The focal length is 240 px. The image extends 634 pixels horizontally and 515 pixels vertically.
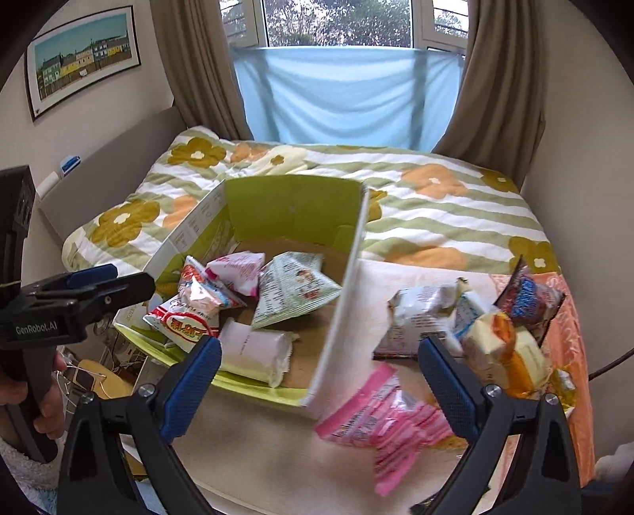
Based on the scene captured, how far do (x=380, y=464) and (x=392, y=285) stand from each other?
0.846 feet

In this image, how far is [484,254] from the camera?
60.8cm

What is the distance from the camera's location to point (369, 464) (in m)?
0.202

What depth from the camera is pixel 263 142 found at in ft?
4.154

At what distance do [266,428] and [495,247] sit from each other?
0.778m

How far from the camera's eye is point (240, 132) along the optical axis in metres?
1.313

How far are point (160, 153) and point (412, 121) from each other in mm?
1453

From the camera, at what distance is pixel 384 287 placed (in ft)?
1.186

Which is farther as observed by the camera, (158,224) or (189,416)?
(158,224)

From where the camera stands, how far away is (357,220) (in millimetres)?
363

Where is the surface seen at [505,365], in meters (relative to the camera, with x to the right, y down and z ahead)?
(0.202, 0.103, 0.187)

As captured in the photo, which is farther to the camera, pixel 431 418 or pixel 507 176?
pixel 507 176

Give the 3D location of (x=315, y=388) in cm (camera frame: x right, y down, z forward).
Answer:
(-0.1, 8.3, 15.6)

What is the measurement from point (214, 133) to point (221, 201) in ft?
4.070

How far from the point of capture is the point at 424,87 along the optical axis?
0.973m

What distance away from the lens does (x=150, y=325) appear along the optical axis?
26.2cm

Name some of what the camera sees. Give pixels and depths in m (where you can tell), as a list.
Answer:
- orange cloth [571,329]
- open green cardboard box [293,206]: 0.393 m
- flowered quilt [436,206]: 0.773 m
- pink packet [388,424]: 0.182 m
- blue sheet [344,99]: 1.145 m

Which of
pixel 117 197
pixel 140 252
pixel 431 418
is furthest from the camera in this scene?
pixel 117 197
